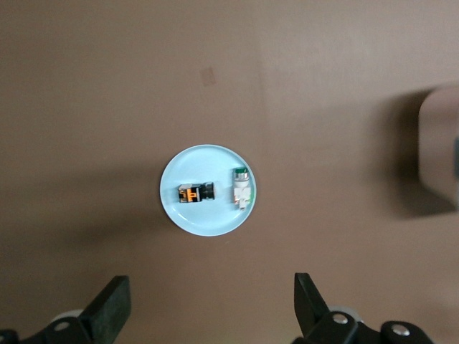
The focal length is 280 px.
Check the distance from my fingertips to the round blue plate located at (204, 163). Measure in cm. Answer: 38.8cm.
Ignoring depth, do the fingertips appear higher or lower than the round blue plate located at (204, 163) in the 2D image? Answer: Lower.
